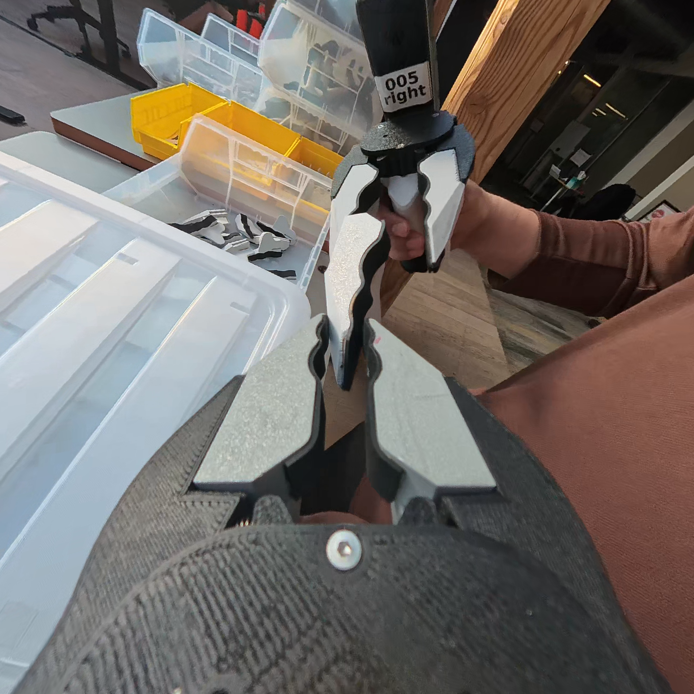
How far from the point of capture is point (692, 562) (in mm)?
128

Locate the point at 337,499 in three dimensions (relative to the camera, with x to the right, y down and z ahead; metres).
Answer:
(-0.017, 0.271, 0.517)

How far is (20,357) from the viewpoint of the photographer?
0.774 ft

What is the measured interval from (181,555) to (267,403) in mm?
40

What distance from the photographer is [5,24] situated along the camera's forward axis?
226.9cm

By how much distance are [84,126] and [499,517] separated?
1027 millimetres

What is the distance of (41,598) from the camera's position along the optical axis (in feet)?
0.619

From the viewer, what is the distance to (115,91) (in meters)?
2.317

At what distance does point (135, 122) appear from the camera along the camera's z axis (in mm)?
637

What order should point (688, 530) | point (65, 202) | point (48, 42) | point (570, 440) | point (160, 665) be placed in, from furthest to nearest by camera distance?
point (48, 42), point (65, 202), point (570, 440), point (688, 530), point (160, 665)

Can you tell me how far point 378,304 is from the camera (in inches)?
15.48

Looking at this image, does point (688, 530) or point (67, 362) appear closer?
point (688, 530)

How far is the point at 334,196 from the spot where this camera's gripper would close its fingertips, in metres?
0.117

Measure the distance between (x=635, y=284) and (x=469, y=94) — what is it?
66.7cm

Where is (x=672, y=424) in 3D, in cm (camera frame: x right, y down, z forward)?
(17.3, 4.1, 15.5)

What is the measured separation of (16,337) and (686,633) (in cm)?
46.0

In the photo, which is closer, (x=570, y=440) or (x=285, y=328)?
(x=570, y=440)

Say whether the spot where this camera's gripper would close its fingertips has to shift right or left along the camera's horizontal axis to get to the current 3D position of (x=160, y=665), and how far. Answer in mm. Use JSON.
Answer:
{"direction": "left", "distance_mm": 24}

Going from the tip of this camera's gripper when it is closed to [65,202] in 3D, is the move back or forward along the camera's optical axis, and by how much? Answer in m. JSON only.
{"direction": "forward", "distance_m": 0.161}

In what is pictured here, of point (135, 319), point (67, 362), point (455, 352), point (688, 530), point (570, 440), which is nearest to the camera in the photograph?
point (688, 530)

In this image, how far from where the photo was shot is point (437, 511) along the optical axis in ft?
0.207

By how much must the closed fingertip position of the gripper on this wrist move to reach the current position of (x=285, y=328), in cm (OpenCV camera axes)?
(-6.6, -0.5, 16.4)

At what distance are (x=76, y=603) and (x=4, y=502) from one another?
25.7cm

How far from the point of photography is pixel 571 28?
61.1 centimetres

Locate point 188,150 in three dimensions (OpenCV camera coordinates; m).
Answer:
(-0.349, -0.432, 0.641)

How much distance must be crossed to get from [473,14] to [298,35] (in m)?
5.096

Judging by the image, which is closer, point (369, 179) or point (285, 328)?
point (369, 179)
